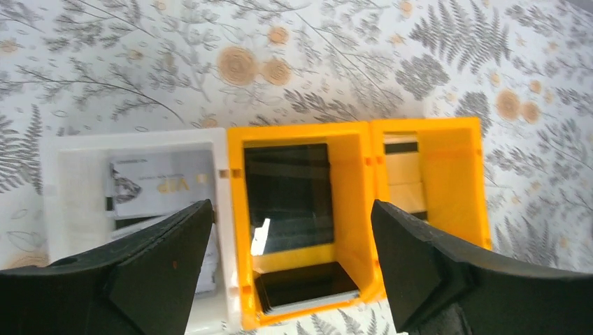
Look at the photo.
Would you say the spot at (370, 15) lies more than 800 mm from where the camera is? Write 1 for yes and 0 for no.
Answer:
0
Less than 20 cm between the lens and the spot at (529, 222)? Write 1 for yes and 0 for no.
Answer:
0
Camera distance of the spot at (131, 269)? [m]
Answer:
0.076 m.
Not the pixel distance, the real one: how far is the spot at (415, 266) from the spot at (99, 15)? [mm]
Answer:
330 mm.
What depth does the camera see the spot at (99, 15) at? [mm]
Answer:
272 mm.
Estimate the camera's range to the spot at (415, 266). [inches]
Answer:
3.9 in.
